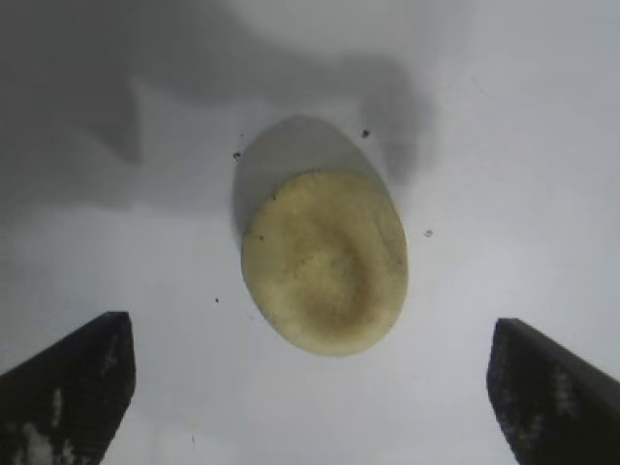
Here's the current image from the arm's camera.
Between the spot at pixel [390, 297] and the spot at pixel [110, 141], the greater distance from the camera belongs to the spot at pixel [110, 141].
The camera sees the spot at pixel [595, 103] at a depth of 18.4 centimetres.
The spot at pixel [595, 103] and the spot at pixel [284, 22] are 11.7 centimetres apart.
